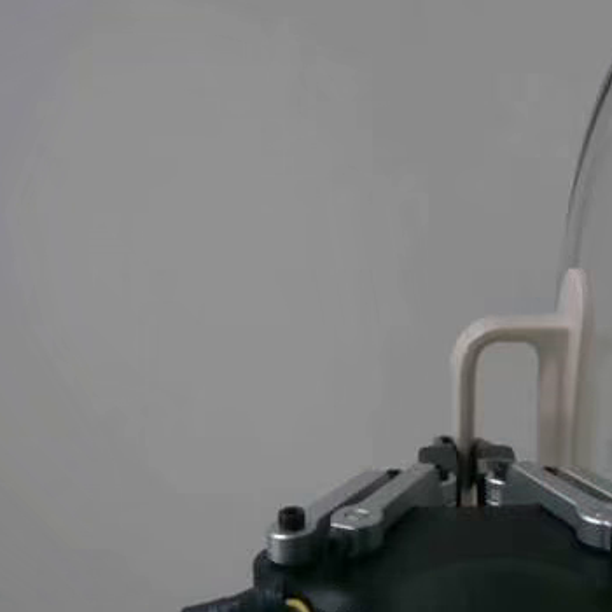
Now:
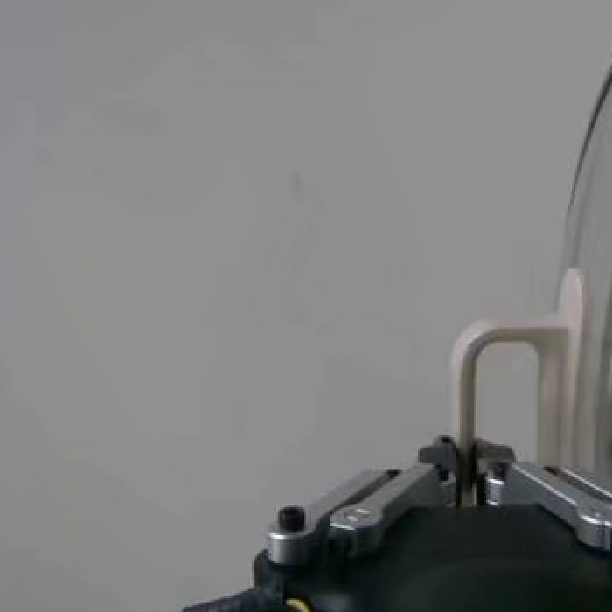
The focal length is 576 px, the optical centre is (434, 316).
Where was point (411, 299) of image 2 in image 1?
[521, 122]
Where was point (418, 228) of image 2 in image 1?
[538, 46]
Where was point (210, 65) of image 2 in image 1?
out of view
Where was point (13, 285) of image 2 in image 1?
[115, 70]
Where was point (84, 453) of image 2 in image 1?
[173, 250]
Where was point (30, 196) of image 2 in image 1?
out of view
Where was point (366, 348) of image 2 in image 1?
[468, 169]
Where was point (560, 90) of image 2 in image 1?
out of view
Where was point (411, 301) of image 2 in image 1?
[521, 124]
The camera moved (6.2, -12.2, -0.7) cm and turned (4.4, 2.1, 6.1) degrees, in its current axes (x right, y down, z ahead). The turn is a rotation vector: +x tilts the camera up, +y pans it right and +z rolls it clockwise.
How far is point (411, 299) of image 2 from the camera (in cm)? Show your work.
Same point in image 1: (521, 122)
Lens distortion: small
With the camera's turn undone = (521, 122) rotated by (-4.4, -2.1, -6.1) degrees = (480, 164)
Disparity in y = 164 − 299 = -135 px
Pixels from centre = 164 − 316 = -152 px
Depth = (focal length × move down − pixels from centre × move ahead) / disparity = (576 × (-12.2) − (-152) × (-0.7)) / (-135) = (-7027.2 − 106.4) / (-135) = -7133.6 / (-135) = 52.8 cm
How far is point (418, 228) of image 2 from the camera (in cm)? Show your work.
Same point in image 1: (538, 46)
Lens distortion: small
With the camera's turn undone = (538, 46) rotated by (-4.4, -2.1, -6.1) degrees = (488, 91)
Disparity in y = 91 − 228 = -137 px
Pixels from centre = 91 − 316 = -225 px
Depth = (focal length × move down − pixels from centre × move ahead) / disparity = (576 × (-12.2) − (-225) × (-0.7)) / (-137) = (-7027.2 − 157.5) / (-137) = -7184.7 / (-137) = 52.4 cm
